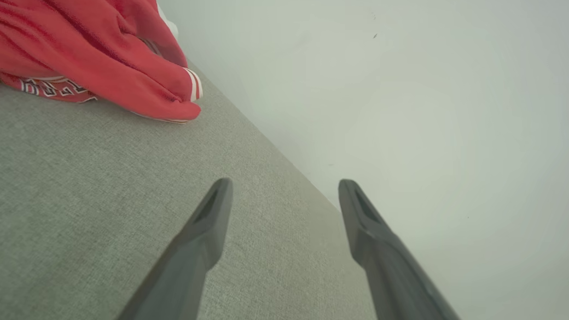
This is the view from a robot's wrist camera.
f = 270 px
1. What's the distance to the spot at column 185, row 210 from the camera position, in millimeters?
Around 219 millimetres.
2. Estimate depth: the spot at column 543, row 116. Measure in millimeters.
Around 612 millimetres.
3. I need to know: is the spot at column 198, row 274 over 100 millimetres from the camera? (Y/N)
N.
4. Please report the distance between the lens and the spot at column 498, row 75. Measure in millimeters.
Around 576 millimetres.
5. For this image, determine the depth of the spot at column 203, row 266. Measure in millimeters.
Around 77 millimetres.
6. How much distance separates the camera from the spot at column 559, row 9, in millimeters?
Around 511 millimetres.
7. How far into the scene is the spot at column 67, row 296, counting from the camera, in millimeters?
Around 131 millimetres.
